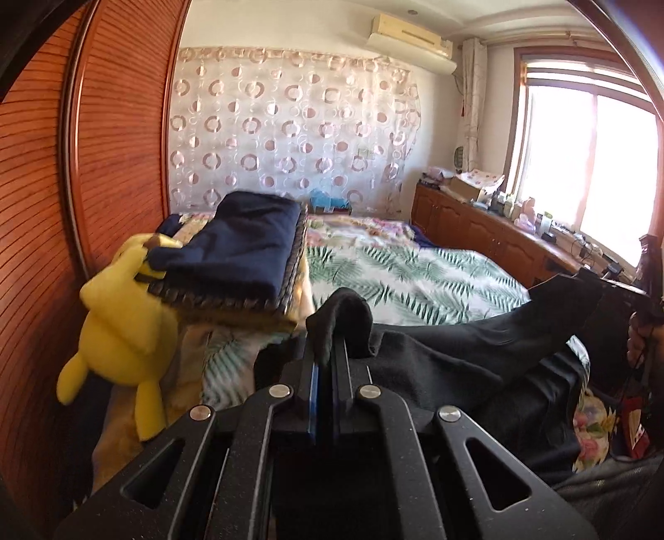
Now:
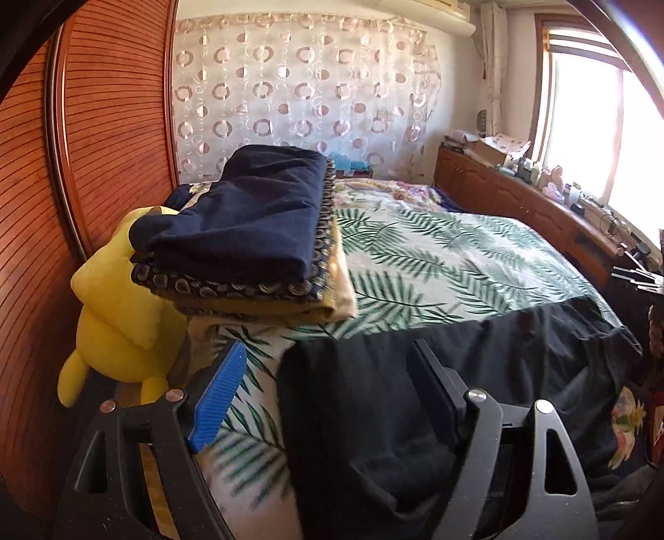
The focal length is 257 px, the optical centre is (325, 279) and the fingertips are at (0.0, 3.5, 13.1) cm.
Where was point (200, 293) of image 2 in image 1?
[201, 306]
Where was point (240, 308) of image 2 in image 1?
[229, 318]
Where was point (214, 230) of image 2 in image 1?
[212, 260]
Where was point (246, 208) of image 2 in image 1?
[235, 245]
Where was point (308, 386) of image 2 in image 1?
[275, 373]
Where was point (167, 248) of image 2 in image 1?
[176, 271]
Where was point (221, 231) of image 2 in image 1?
[217, 261]
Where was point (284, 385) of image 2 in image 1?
[258, 372]
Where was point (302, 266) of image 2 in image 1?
[274, 290]
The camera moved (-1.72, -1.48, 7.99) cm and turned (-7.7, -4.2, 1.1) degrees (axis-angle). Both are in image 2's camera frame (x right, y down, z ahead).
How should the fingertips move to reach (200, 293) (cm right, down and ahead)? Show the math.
Same point in image 1: (201, 306)
Lens distortion: too large to triangulate
Depth by eye ~ 18.2 cm
Right of the camera ~ -9.7 cm
Down from the camera ~ 1.1 cm
From the fingertips = (right, down, depth) - fingertips = (-9.7, 1.1, 18.2) - (0.0, 3.5, 13.1) = (-9.7, -2.4, 5.1) cm
Between the fingers? no
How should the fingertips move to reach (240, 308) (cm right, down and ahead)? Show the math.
Same point in image 1: (229, 318)
Lens distortion: too large to triangulate
Depth by eye ~ 19.7 cm
Right of the camera ~ -6.9 cm
Down from the camera ~ 2.3 cm
From the fingertips = (right, down, depth) - fingertips = (-6.9, 2.3, 19.7) - (0.0, 3.5, 13.1) = (-6.9, -1.2, 6.6) cm
Between the fingers? no
